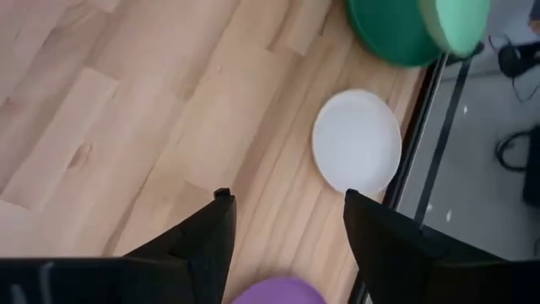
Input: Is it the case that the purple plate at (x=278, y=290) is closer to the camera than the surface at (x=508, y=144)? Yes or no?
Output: Yes.
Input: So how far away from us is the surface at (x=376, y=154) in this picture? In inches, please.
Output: 20.0 in.
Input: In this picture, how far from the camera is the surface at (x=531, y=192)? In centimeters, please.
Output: 210.4 cm.
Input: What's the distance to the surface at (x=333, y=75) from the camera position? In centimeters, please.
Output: 48.6 cm.
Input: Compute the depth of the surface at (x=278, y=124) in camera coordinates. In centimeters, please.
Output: 44.6 cm.
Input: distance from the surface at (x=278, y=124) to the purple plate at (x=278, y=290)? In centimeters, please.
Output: 26.5 cm.
